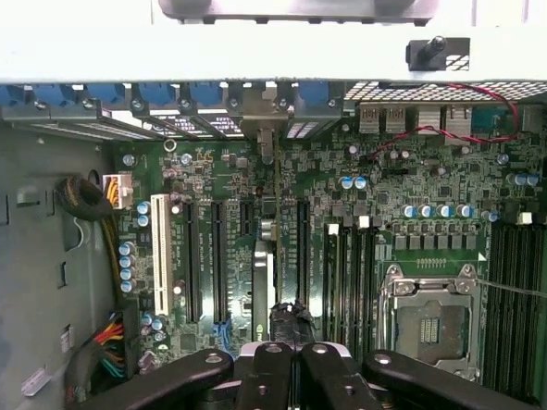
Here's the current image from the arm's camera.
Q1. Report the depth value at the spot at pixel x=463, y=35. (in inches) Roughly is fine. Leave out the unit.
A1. 4

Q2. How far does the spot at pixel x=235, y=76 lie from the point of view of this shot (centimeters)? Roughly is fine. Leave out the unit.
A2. 11

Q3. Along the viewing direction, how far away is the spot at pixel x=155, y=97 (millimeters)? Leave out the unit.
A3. 142

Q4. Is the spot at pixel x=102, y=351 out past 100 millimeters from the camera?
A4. yes

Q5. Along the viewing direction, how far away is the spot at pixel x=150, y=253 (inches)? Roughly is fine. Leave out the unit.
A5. 10

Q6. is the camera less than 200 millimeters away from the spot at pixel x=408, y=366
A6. yes

